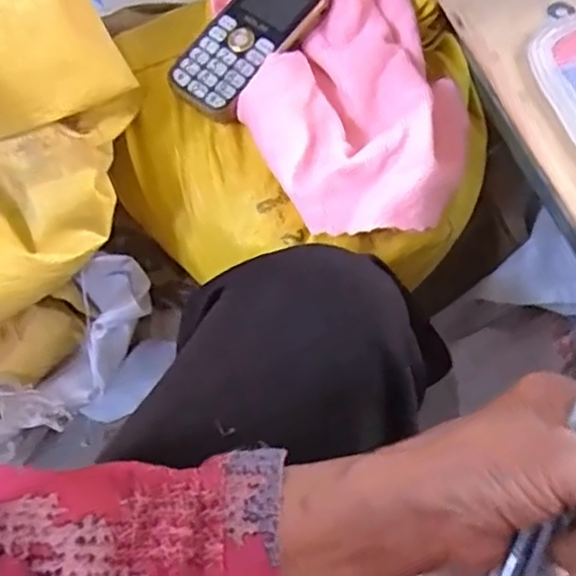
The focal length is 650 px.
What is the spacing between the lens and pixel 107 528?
29.0 cm

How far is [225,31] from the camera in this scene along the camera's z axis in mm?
472

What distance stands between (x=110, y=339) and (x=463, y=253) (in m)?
0.297

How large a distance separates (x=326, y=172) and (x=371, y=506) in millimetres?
227

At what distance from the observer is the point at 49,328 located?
53.9 cm

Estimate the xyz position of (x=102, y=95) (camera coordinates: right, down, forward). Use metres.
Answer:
(-0.121, -0.127, 0.440)

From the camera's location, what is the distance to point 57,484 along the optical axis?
0.319 meters

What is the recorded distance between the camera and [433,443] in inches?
10.77

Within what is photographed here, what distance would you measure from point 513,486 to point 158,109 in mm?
376

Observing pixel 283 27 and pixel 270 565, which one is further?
pixel 283 27

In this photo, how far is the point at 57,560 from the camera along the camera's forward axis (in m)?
0.284

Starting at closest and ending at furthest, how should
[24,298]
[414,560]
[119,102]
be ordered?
1. [414,560]
2. [24,298]
3. [119,102]

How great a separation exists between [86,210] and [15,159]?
52mm

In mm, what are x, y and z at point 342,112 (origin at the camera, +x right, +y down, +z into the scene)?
(40, -128, 474)

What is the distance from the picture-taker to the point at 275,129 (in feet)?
1.437

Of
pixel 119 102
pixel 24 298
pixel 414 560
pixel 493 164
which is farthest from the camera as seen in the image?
pixel 493 164

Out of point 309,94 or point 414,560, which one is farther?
point 309,94

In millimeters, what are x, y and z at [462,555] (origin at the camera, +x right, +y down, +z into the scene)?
(71, 109, 264)

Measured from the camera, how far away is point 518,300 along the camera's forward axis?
50.7 cm

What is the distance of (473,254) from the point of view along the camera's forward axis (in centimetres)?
54.8

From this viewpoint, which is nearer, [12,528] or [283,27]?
[12,528]

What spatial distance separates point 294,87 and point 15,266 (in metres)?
0.215

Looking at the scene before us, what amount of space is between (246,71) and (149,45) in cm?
12.1
